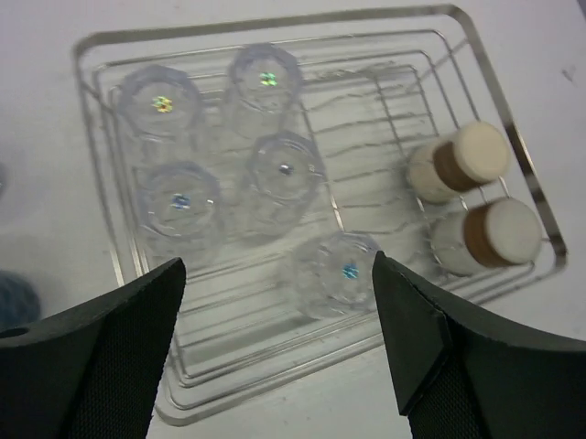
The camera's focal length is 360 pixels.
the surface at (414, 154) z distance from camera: 16.6 inches
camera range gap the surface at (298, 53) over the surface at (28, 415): 15.3 inches
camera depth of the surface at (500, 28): 22.1 inches
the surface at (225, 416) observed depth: 13.6 inches
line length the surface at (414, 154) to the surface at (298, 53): 7.6 inches
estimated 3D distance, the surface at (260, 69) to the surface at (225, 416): 12.8 inches
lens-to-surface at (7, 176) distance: 13.5 inches
